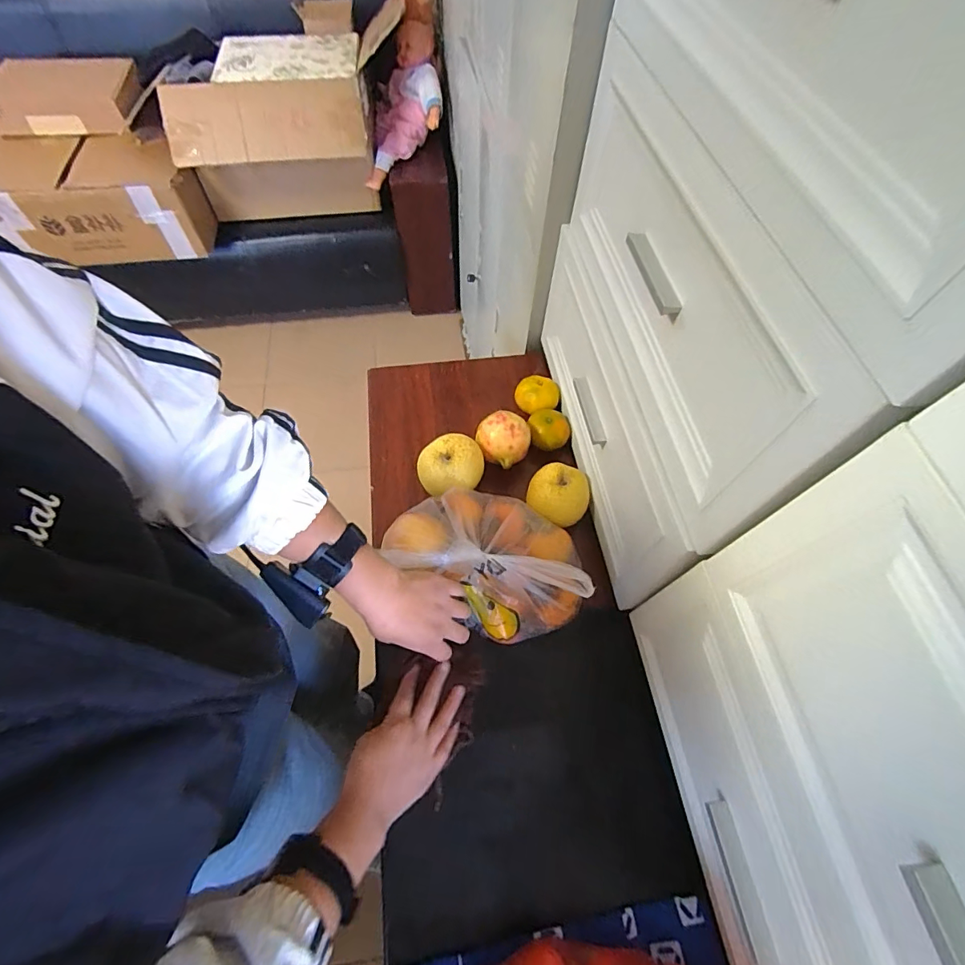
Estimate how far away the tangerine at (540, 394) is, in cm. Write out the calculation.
Edges: (514, 394), (560, 394)
Physical span ≈ 7.4 cm
Span in the image = 560 - 514 = 46 px
Focal length ≈ 470 px
Distance from the camera = focal length * physical span / span in the image = 470 * 7.4 / 46 = 75.6 cm
